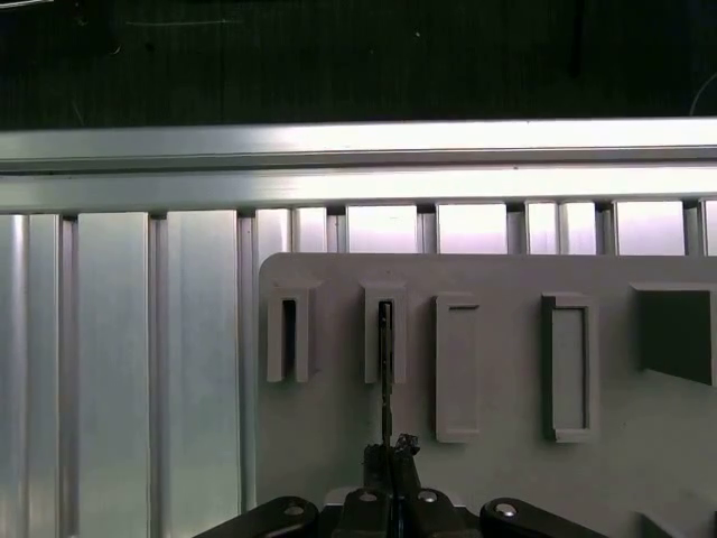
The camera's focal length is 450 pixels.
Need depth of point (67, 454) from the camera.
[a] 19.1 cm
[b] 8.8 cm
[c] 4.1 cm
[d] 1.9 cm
[a]
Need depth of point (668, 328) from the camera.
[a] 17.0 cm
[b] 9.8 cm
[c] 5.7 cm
[a]
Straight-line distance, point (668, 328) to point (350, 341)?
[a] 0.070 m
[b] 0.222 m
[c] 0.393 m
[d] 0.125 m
[d]
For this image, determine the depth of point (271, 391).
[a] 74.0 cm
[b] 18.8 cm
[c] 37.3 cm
[b]
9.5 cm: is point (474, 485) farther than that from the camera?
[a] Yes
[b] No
[a]
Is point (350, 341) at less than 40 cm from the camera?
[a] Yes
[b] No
[a]
